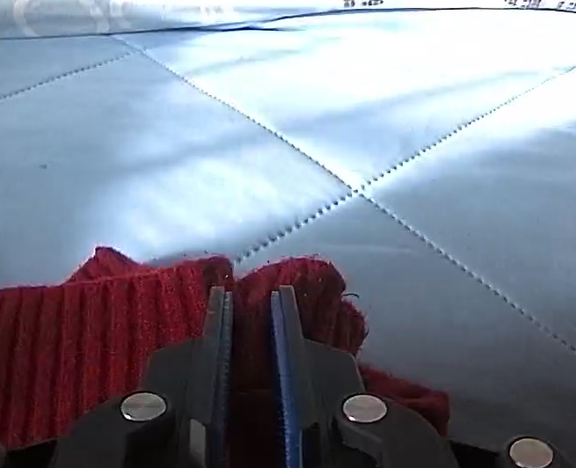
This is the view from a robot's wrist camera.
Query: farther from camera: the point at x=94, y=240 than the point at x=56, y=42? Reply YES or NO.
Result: NO
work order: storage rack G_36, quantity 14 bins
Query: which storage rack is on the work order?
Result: rack G_36
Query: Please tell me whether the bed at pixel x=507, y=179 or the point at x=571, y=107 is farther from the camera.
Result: I think the point at x=571, y=107.
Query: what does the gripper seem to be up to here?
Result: it seems to be picking up or handling a piece of red ribbed cloth.
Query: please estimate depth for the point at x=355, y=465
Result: The depth is 72 mm.
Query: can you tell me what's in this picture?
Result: a gripper's two dark fingers are at a piece of dark red ribbed fabric lying on a shiny pale blue-grey quilted surface.
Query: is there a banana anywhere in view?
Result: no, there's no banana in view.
